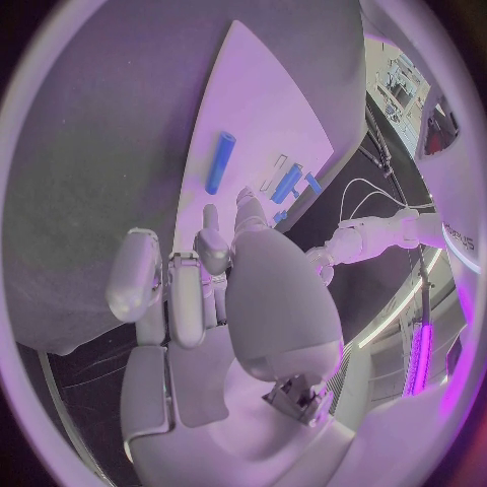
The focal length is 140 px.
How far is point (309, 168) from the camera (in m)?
0.280
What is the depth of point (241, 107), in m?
0.094
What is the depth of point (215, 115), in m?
0.088
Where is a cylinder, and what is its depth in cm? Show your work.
Location: (219, 163)
Endpoints: (209, 192), (229, 134)
Span in pixels = sqrt((229 - 209)^2 + (192 - 134)^2) = 61 px
Physical span ≈ 4.8 cm
Distance = focal length * physical span / span in pixels = 140 * 4.8 / 61 = 11.0 cm
